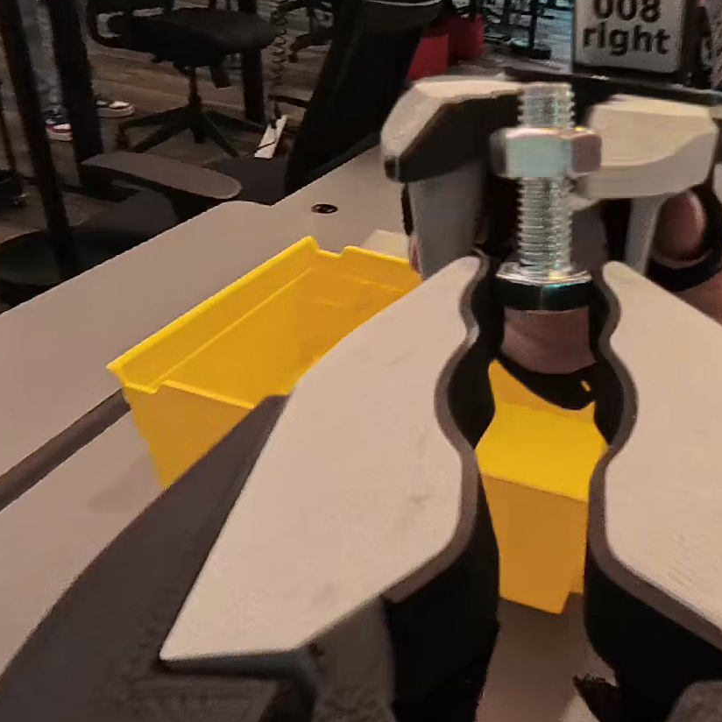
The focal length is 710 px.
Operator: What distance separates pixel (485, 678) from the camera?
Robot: It's 37.8 centimeters away.
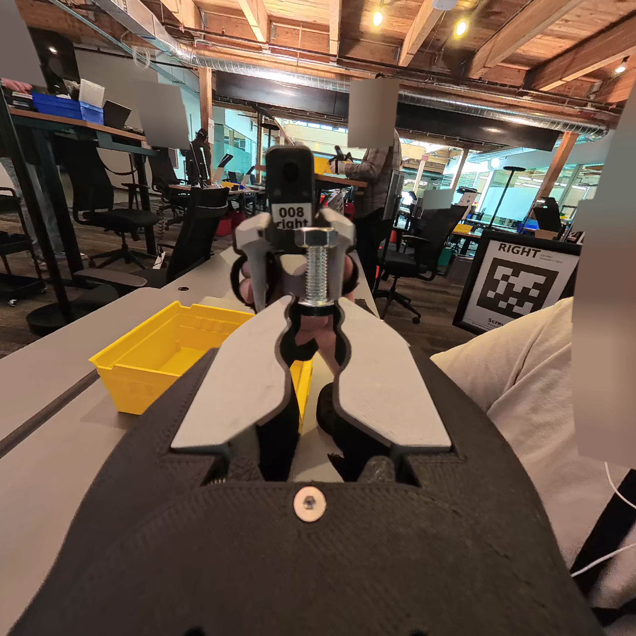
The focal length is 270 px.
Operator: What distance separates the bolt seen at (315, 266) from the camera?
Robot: It's 11.6 centimeters away.
